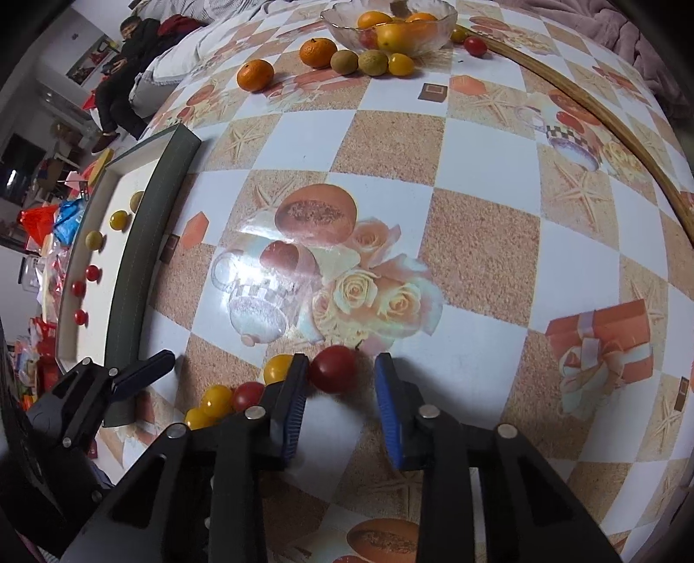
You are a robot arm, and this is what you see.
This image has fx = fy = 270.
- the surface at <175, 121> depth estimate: 0.25 m
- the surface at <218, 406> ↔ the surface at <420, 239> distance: 0.14 m
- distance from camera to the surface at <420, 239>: 0.13 m
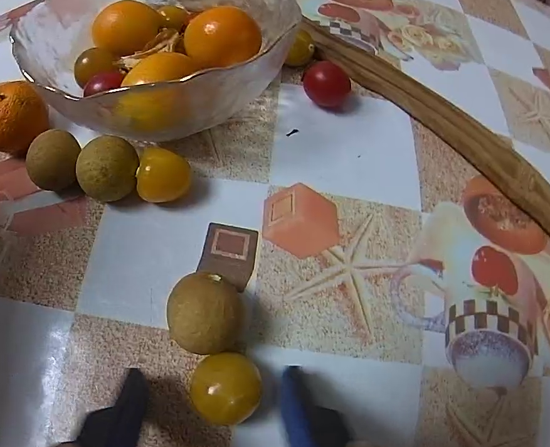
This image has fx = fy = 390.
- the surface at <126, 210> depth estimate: 0.15 m
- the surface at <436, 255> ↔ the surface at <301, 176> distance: 0.06 m
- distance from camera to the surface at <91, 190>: 0.14 m
